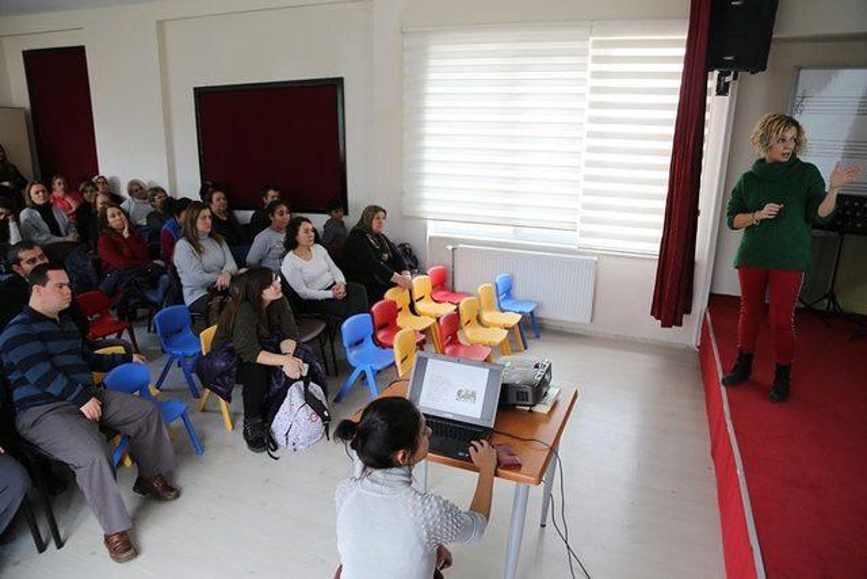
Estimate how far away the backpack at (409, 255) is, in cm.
591.0
